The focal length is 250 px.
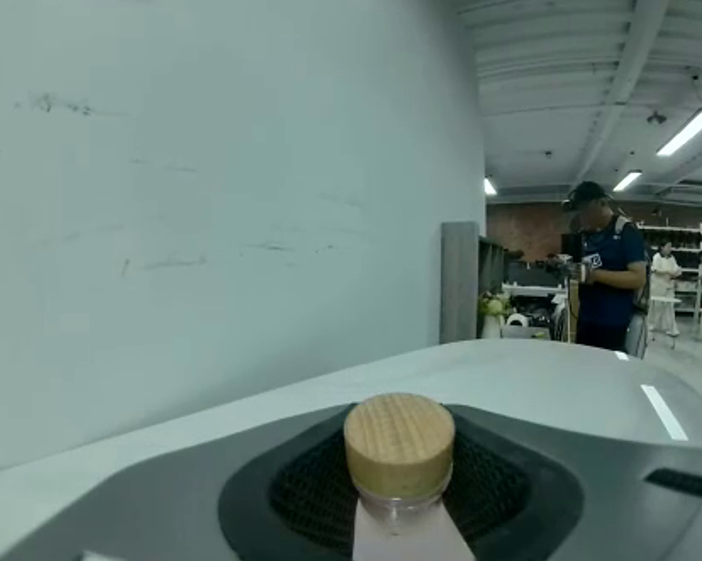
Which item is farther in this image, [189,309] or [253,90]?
[253,90]

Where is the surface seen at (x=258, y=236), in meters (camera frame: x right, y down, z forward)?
(-0.121, -0.057, 0.330)

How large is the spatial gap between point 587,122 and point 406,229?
3.32 meters

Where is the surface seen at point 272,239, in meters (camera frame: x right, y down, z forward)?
(-0.108, -0.055, 0.347)

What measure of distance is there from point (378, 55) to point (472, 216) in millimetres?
982

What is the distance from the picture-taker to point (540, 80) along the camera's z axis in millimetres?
1562

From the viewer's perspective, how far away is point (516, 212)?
420.5cm

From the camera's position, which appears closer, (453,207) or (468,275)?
(468,275)

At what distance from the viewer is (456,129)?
1.01 meters

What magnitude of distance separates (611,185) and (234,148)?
576.7 centimetres

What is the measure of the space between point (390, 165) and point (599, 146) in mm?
3648

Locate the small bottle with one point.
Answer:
(401, 448)

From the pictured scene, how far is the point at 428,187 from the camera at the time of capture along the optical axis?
76.1cm

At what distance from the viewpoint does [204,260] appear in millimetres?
277

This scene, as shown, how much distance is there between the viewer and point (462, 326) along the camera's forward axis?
83.5 cm

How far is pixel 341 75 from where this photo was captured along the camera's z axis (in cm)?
42.1

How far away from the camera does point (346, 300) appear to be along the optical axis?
47.5 centimetres
